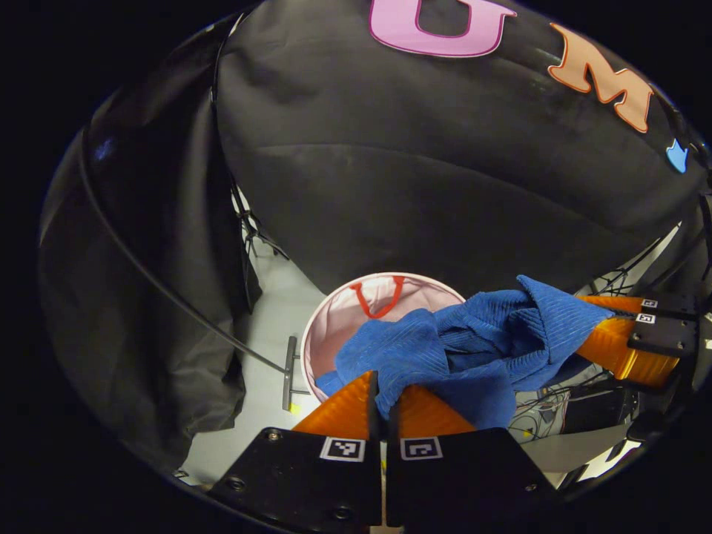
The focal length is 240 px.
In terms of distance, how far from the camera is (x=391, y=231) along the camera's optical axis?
1.745 ft

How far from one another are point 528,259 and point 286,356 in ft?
2.737

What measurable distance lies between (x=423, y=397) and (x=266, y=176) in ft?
1.723

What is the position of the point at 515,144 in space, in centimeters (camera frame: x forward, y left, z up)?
(30.9, -28.3, 26.2)

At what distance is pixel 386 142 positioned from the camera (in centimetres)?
37.9

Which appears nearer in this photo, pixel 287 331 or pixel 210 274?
pixel 210 274

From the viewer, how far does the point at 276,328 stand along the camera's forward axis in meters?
0.811

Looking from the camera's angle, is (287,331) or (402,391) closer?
(402,391)

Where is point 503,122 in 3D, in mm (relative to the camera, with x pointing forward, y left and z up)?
(283, -250, 298)

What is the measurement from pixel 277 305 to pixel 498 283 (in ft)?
2.469

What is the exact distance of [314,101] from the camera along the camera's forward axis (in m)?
0.339

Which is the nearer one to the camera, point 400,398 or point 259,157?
point 400,398

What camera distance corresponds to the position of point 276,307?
0.841m

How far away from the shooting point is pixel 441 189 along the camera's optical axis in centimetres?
42.8

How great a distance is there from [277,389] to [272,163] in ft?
2.603

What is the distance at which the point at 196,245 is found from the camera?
0.452 metres

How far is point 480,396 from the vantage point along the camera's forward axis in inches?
4.12

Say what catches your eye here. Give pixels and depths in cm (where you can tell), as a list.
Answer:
- blue garment [473,353]
- pale floor [266,319]: 82.2 cm
- pink laundry hamper [355,304]
